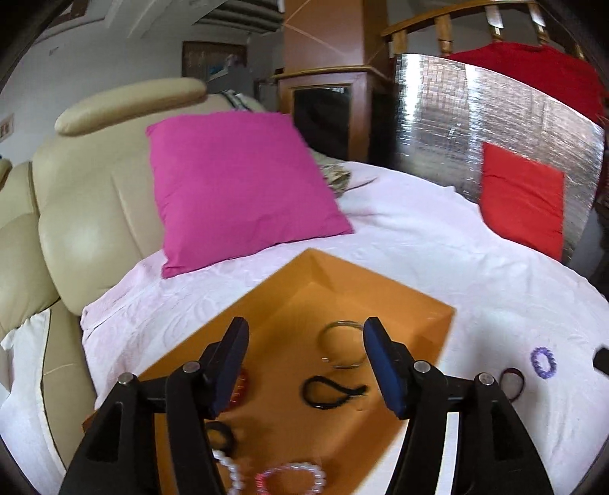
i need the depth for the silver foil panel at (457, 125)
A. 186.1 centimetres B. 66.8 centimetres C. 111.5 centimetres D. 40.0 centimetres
B

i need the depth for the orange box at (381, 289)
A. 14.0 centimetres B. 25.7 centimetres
B

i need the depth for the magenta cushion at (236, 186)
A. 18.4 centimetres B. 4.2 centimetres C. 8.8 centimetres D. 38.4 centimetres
D

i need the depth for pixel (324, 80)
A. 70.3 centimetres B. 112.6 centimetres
A

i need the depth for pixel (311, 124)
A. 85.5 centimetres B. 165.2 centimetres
A

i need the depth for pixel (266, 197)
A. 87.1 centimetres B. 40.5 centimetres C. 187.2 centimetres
B

